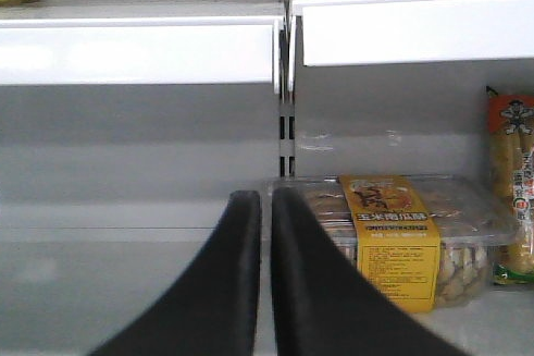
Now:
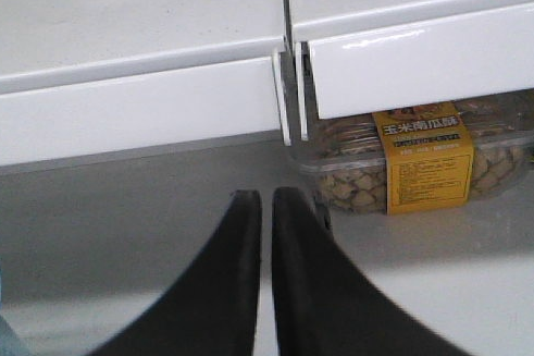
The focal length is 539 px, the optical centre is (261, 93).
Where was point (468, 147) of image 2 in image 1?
[435, 238]
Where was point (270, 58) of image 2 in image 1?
[271, 27]
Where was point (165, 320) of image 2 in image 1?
on the gripper
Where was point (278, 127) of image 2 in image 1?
[269, 82]
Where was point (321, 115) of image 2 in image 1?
[304, 67]
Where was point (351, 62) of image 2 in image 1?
[332, 27]
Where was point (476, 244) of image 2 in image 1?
hidden
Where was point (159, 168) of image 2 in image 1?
[133, 252]
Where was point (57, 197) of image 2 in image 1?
[24, 266]
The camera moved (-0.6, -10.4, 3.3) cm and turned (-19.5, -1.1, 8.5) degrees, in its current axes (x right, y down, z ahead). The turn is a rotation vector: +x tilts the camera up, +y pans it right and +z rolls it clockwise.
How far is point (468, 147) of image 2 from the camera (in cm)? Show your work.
Match in image 1: (435, 238)
Lens distortion: small
With the camera's turn undone = (435, 238) rotated by (19.5, 1.1, -8.5) degrees = (448, 25)
Disparity in y = 25 - 147 = -122 px
Pixels from centre = 25 - 93 = -68 px
Depth = (focal length · move down - pixels from centre · move ahead) / disparity = (539 · (-10.4) - (-68) · 3.3) / (-122) = (-5605.6 - (-224.4)) / (-122) = -5381.2 / (-122) = 44.1 cm
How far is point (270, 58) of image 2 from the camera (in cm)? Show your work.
Match in image 1: (271, 27)
Lens distortion: small
With the camera's turn undone = (271, 27) rotated by (19.5, 1.1, -8.5) degrees = (257, -177)
Disparity in y = -177 - 58 = -235 px
Pixels from centre = -177 - 93 = -270 px
Depth = (focal length · move down - pixels from centre · move ahead) / disparity = (539 · (-10.4) - (-270) · 3.3) / (-235) = (-5605.6 - (-891)) / (-235) = -4714.6 / (-235) = 20.1 cm
